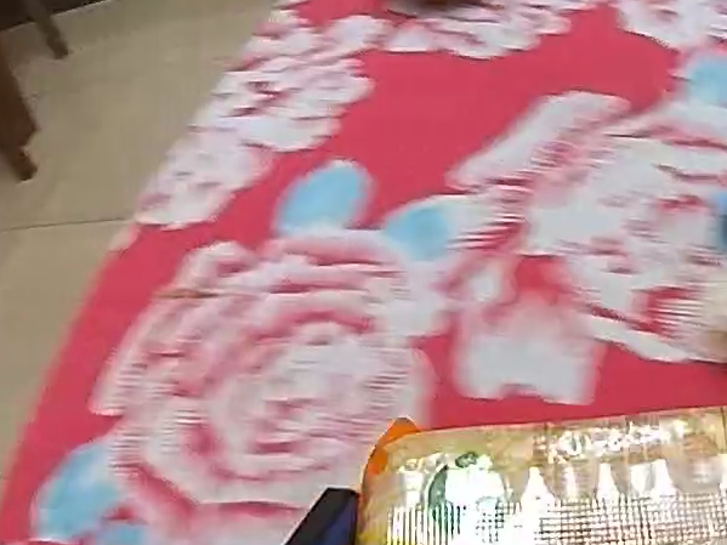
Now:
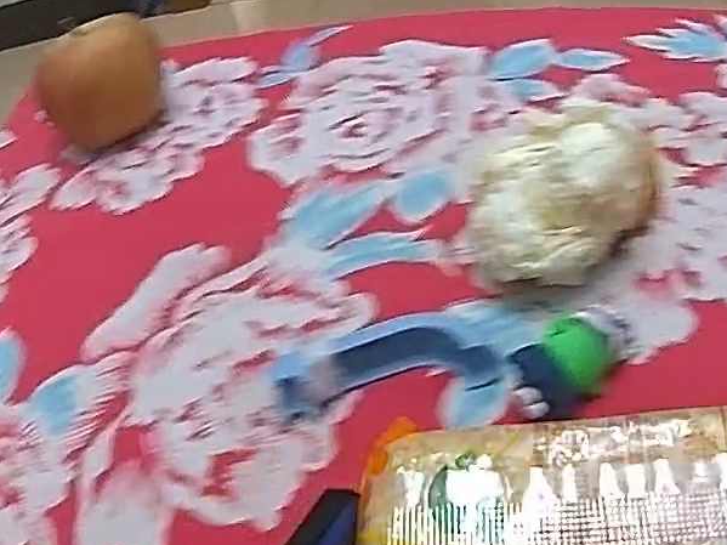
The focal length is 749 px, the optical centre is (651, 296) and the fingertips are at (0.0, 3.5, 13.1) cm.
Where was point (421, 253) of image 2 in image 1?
out of view
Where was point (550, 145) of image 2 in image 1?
out of view
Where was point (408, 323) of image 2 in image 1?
out of view
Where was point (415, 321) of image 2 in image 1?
out of view
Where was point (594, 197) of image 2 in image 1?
out of view
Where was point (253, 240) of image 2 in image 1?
[648, 94]
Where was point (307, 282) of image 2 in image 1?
[722, 136]
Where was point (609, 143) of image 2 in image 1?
out of view
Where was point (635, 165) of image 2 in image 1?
out of view
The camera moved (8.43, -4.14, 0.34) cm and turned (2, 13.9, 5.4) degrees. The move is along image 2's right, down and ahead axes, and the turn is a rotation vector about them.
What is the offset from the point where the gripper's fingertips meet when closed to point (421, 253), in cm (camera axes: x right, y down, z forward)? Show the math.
Same point in image 1: out of view, so can't triangulate
Depth ~ 27.5 cm
Right of the camera ~ -8.7 cm
Down from the camera ~ -1.6 cm
Offset = (right, down, depth) - fingertips = (-8.7, -1.6, 27.5) - (0.0, 3.5, 13.1) = (-8.7, -5.1, 14.4) cm
Between the fingers? no
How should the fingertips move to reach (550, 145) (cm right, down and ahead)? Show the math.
Same point in image 1: out of view, so can't triangulate
Depth ~ 24.8 cm
Right of the camera = (x - centre x) * depth / focal length = (550 - 651) * 24.8 / 749 = -3.3 cm
Down from the camera = (y - centre y) * depth / focal length = (145 - 296) * 24.8 / 749 = -5.0 cm
Offset = (right, down, depth) - fingertips = (-3.3, -5.0, 24.8) - (0.0, 3.5, 13.1) = (-3.3, -8.5, 11.7) cm
Between the fingers? no
